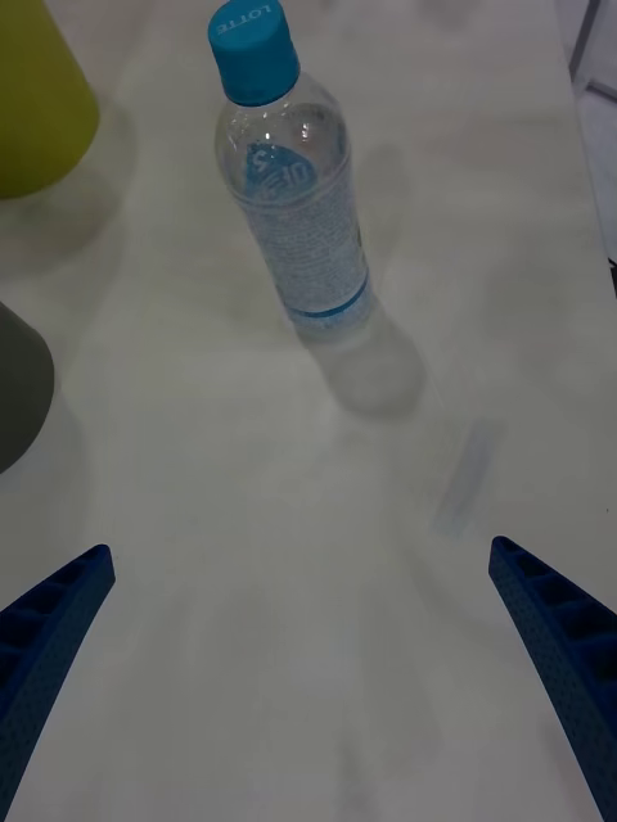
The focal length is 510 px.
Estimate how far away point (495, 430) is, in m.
0.328
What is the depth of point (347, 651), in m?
0.305
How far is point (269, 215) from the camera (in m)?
0.243
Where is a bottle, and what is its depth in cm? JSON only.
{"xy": [296, 207], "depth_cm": 23.9}
